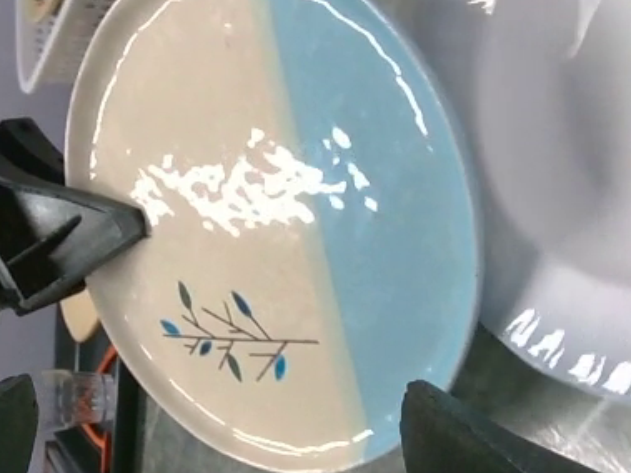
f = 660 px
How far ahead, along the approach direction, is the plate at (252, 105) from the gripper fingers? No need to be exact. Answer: 5 inches or so.
